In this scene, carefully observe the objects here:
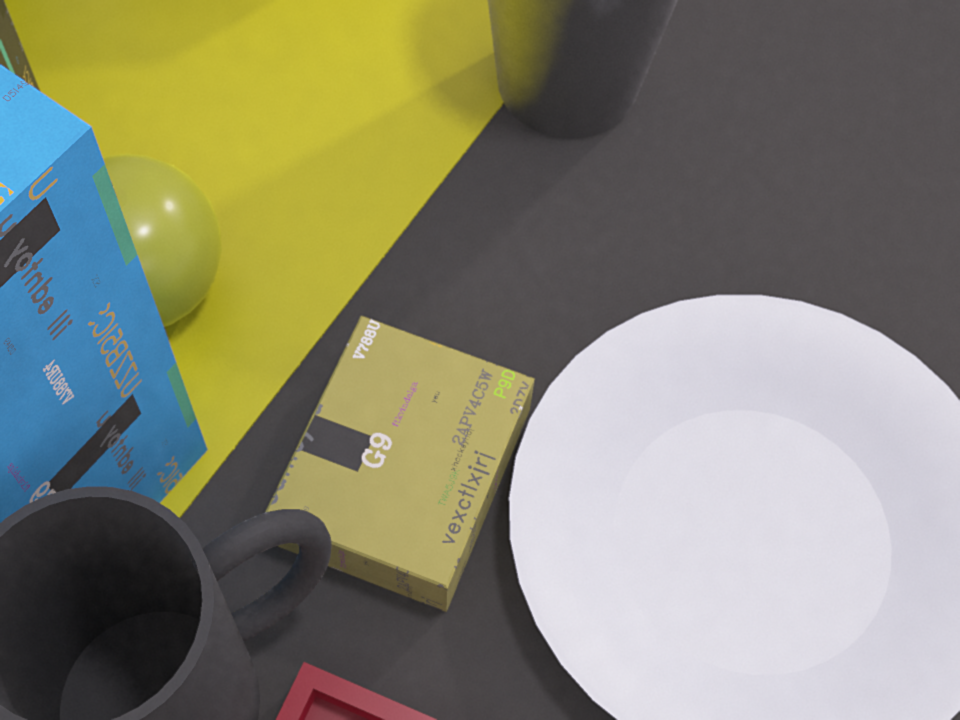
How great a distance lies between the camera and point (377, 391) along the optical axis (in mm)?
491

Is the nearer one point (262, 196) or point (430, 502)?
point (430, 502)

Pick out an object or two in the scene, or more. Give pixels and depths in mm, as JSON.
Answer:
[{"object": "box", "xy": [405, 459], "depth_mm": 480}, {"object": "plate", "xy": [746, 518], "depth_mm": 500}]

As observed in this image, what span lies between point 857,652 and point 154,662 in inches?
9.25

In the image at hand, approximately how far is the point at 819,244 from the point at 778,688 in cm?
17.9

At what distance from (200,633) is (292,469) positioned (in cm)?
11.6

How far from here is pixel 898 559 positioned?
0.493 m

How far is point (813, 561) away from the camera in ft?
1.618

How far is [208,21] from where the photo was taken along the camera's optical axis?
594 millimetres

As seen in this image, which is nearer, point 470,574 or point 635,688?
point 635,688

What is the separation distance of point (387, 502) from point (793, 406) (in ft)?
0.508

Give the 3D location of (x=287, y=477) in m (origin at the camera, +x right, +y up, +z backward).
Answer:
(-0.064, -0.039, -0.476)

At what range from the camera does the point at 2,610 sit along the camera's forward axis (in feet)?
1.302

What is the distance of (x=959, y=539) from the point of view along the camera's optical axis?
48.7cm

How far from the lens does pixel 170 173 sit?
49.8 centimetres

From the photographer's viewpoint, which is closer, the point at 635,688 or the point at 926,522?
the point at 635,688

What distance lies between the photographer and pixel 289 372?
20.57 inches

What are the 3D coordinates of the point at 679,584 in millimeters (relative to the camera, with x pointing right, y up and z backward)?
(69, -77, -488)
